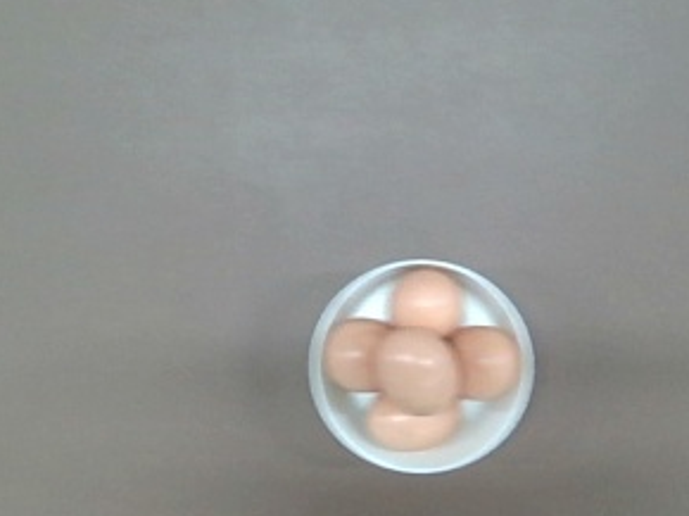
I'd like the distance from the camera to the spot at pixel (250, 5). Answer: 54.4 centimetres.
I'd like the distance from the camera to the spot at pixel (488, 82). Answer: 53.7 centimetres.
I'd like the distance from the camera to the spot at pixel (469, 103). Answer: 53.8 centimetres.
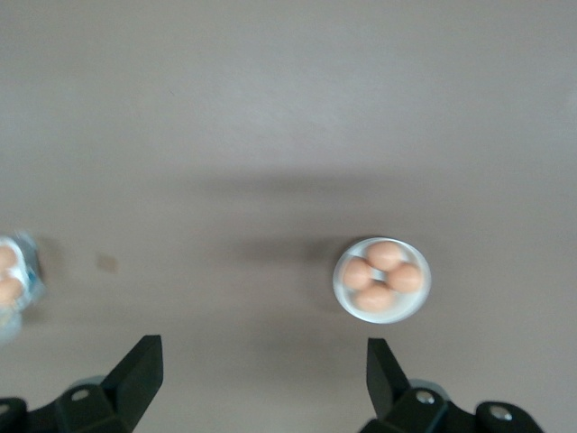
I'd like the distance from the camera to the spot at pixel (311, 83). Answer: 45.2 centimetres.
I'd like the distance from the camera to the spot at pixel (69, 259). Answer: 50.9 centimetres.
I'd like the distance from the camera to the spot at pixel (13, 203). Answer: 49.2 centimetres.
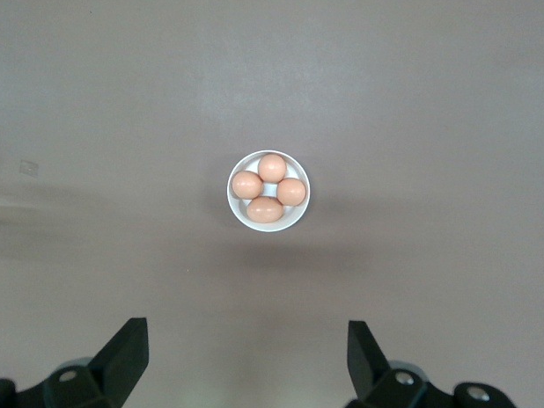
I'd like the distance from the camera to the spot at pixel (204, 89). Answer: 51.2 centimetres.
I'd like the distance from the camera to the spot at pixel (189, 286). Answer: 57.8 centimetres.
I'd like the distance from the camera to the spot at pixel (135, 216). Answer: 55.7 centimetres.
